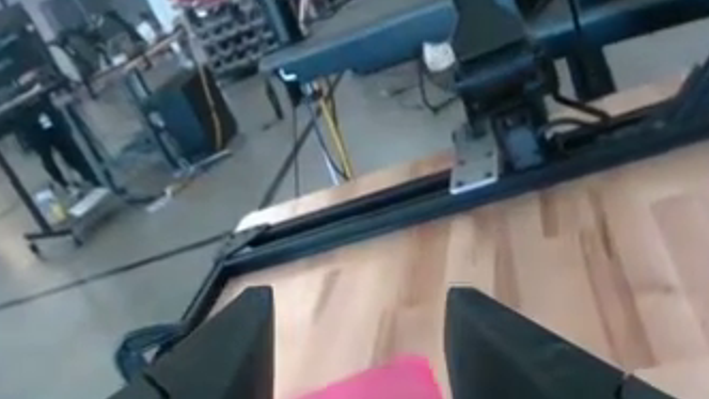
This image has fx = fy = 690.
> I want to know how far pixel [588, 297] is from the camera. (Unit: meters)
0.520 m
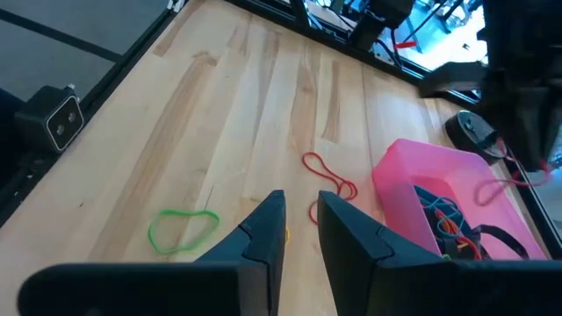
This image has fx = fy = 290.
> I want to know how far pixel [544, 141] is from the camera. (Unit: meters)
0.247 m
